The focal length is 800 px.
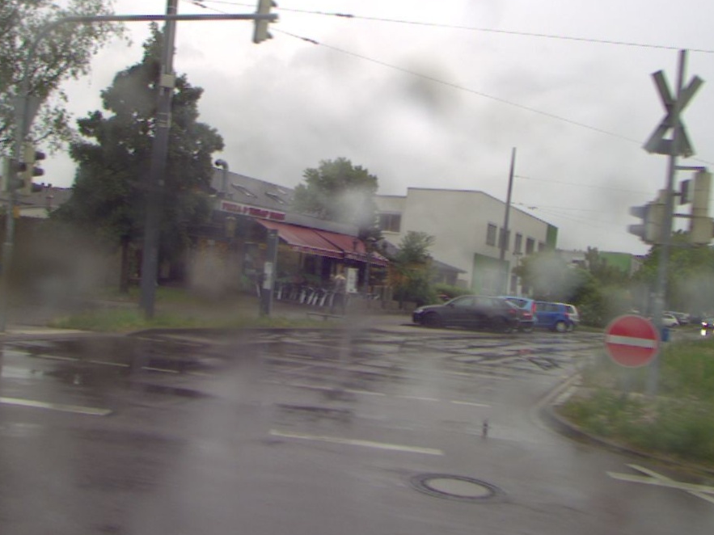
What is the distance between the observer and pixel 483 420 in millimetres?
9436

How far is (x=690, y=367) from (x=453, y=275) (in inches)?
1851

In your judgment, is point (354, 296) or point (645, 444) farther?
point (354, 296)

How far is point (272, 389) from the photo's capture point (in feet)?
32.1

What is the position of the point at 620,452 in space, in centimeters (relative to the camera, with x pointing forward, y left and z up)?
(856, -275, -188)

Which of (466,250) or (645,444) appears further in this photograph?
(466,250)

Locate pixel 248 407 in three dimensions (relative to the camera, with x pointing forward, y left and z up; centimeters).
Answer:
(842, 116, -144)

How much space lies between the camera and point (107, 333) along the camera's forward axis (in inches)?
590

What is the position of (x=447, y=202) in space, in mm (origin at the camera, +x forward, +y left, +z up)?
(66538, -7332, 5146)

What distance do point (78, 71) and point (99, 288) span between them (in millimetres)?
7313

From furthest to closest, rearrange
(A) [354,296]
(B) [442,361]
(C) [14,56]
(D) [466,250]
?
(D) [466,250] → (A) [354,296] → (C) [14,56] → (B) [442,361]

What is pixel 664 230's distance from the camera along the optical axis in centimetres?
1246

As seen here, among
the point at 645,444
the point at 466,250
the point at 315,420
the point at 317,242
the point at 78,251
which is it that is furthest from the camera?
the point at 466,250

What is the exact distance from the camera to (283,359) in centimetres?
1364

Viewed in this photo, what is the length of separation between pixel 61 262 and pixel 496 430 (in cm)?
2453

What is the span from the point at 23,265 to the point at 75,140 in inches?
286

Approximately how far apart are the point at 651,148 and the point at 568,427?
5.19m

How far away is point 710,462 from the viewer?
8.15 metres

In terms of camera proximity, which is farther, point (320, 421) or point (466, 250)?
point (466, 250)

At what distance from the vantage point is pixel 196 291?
1328 inches

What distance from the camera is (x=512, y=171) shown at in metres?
54.7

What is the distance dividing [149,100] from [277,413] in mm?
21076

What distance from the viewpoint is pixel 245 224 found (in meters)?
36.2
